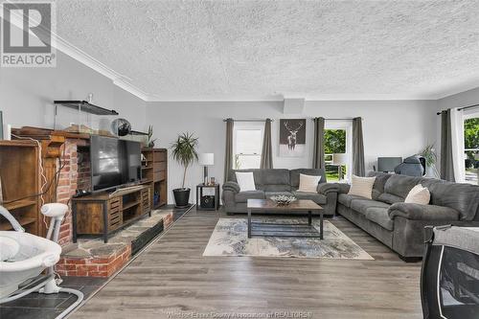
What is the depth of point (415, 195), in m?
3.19
